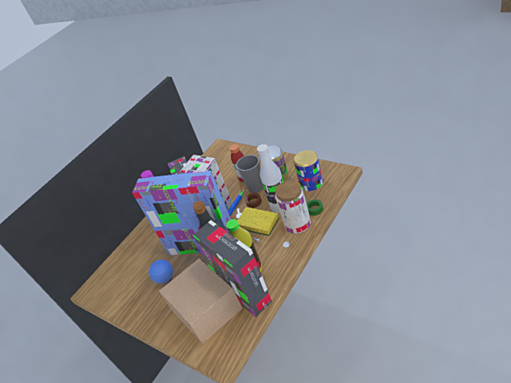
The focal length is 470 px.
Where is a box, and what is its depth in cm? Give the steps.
Location: (201, 300)
Endpoints: (179, 274), (224, 323)
Size in pixels = √((224 − 179)² + (323 − 274)²) = 67 px
Actual size ≈ 16.9 cm
Distance from the camera = focal length × actual size ÷ size in pixels = 470 × 16.9 ÷ 67 = 118.6 cm
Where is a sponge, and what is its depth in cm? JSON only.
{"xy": [258, 221], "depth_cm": 138.9}
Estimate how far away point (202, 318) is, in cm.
112.7
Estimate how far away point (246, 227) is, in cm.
139.0
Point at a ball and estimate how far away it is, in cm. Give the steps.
Location: (160, 271)
Endpoints: (152, 280), (169, 263)
Size in pixels = √((169 − 152)² + (280 − 263)²) = 24 px
Actual size ≈ 6.4 cm
Distance from the camera = focal length × actual size ÷ size in pixels = 470 × 6.4 ÷ 24 = 125.3 cm
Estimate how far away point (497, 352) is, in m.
1.73
